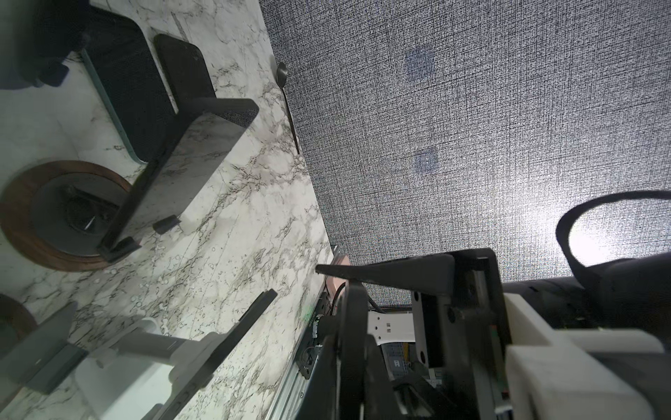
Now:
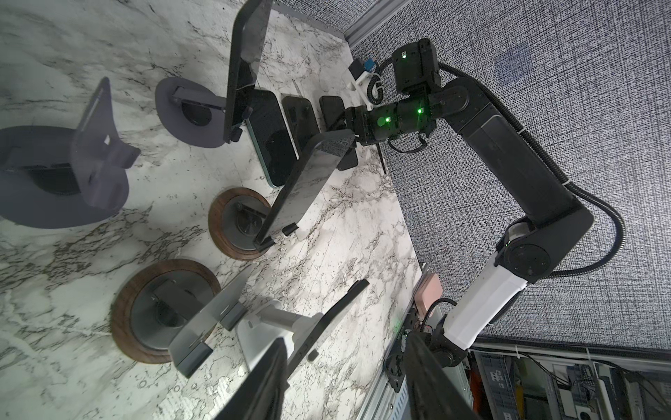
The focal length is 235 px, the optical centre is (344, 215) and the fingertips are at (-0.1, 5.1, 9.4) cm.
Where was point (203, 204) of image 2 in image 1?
out of view
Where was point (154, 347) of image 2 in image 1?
out of view
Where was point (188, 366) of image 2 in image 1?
out of view
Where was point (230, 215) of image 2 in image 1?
[52, 204]
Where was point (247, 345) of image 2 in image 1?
[95, 393]
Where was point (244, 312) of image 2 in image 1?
[82, 356]
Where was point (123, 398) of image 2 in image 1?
out of view
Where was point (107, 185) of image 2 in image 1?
out of view
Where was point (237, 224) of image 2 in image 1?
[67, 218]
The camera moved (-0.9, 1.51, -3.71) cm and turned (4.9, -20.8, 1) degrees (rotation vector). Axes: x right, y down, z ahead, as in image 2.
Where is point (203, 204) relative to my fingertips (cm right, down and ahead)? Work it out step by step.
In image 1: out of view, so can't triangulate
Depth ≈ 28.6 cm
Right of the camera = (x − centre x) × depth / focal length = (203 − 344) × 28.6 / 235 = -17.2 cm
Down from the camera = (y − centre y) × depth / focal length = (204 − 215) × 28.6 / 235 = -1.3 cm
From the fingertips = (right, down, depth) − fingertips = (-17.2, -1.3, 28.6) − (-0.1, 5.1, 9.4) = (-17.1, -6.4, 19.2) cm
Is that point where the fingertips would close? no
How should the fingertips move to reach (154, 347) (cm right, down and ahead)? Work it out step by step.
In image 1: out of view, so can't triangulate
Depth ≈ 21.9 cm
Right of the camera ≈ -17.8 cm
Down from the camera ≈ 11.5 cm
From the fingertips = (right, down, depth) − fingertips = (-17.8, 11.5, 21.9) − (-0.1, 5.1, 9.4) = (-17.7, 6.4, 12.5) cm
Is that point where the fingertips would close? no
